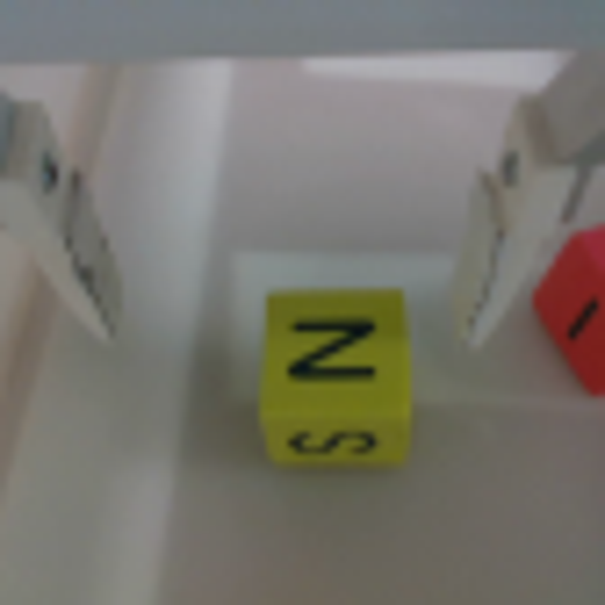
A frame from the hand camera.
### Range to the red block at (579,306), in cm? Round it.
I'd estimate 20 centimeters.

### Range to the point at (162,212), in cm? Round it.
I'd estimate 24 centimeters.

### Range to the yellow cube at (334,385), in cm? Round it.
I'd estimate 18 centimeters.

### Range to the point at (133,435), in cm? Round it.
I'd estimate 20 centimeters.

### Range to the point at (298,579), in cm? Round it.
I'd estimate 18 centimeters.

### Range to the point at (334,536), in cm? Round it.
I'd estimate 19 centimeters.

